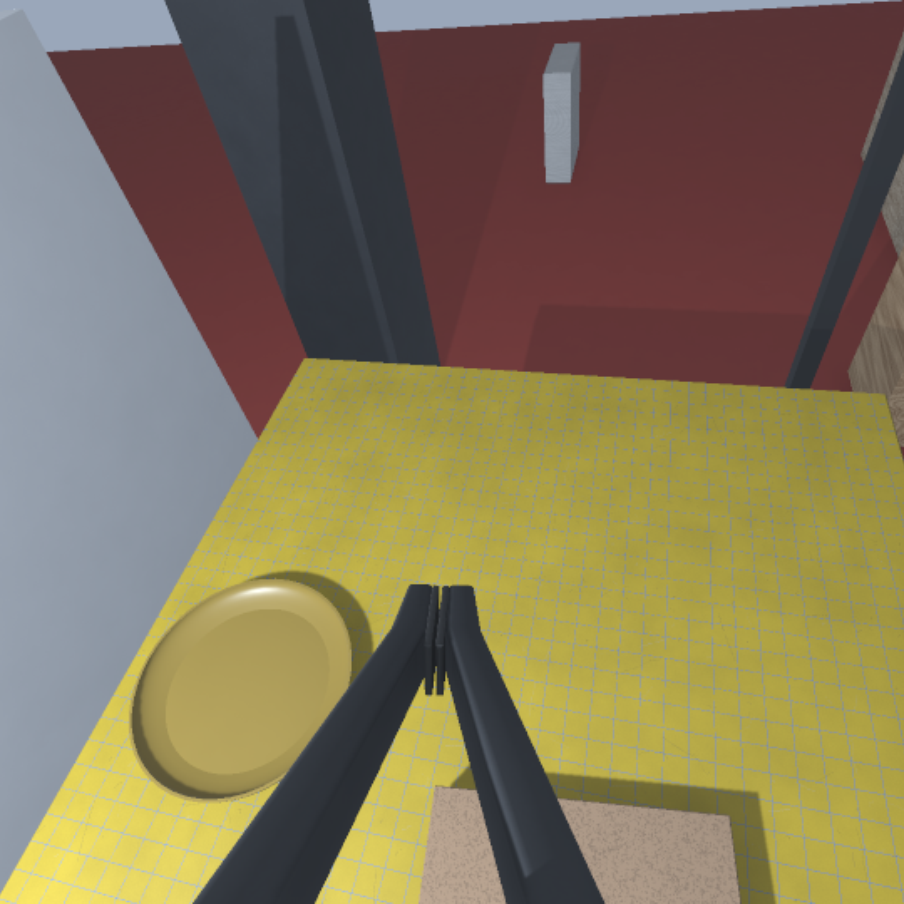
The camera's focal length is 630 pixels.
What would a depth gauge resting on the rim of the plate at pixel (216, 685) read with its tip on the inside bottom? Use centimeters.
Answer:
1.3 cm.
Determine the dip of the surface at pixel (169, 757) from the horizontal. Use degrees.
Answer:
21 degrees.
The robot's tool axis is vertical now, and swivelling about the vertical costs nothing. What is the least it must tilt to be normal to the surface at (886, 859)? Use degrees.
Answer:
0 degrees.
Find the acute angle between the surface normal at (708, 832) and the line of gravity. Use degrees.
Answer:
0 degrees.
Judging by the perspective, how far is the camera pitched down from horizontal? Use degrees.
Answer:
48 degrees.
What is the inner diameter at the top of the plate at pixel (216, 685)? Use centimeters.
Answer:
15.9 cm.
